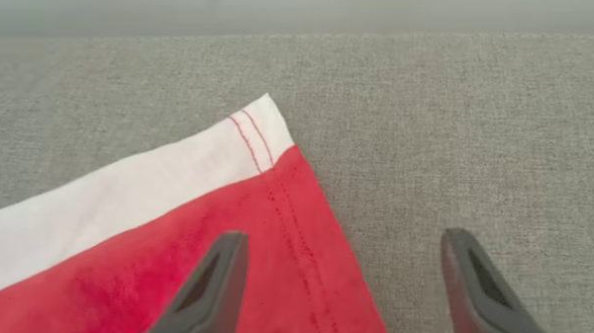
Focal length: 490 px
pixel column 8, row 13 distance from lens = 42.3 cm
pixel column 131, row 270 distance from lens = 17.1 cm
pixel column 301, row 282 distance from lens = 16.0 cm
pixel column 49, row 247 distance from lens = 18.3 cm
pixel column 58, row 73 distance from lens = 22.7 cm
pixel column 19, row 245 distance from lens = 18.5 cm
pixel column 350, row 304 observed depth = 15.1 cm
